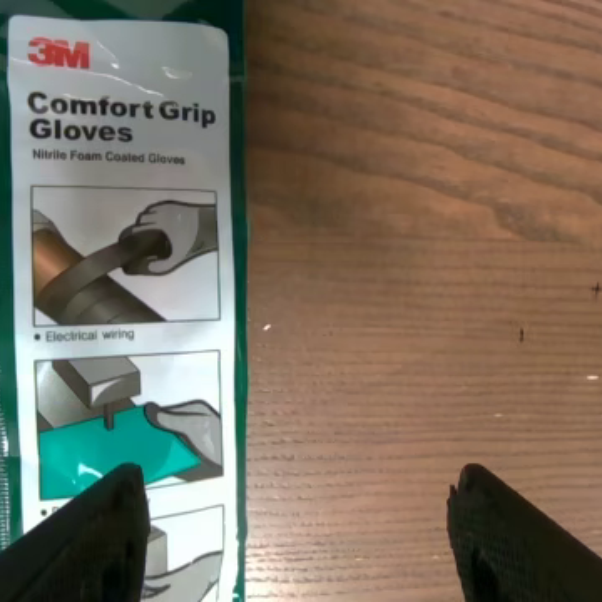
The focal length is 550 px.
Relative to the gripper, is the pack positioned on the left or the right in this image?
left
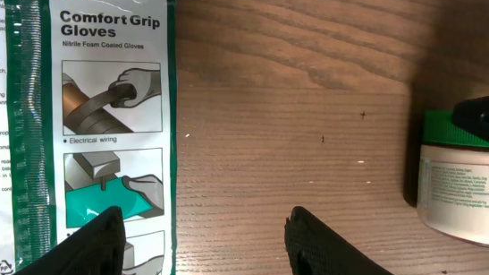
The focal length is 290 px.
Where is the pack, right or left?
left
